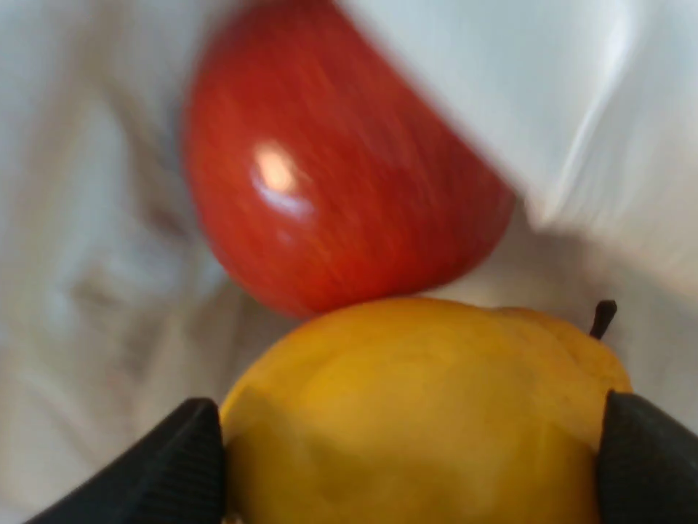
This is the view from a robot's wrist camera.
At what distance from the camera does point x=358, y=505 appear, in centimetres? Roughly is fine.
10cm.
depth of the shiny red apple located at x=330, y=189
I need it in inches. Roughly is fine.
5in.
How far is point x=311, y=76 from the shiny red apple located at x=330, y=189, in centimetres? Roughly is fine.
2cm.
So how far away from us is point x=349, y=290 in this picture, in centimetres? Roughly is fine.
15cm.
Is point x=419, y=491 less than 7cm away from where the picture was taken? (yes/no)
No.
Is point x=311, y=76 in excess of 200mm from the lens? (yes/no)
No.
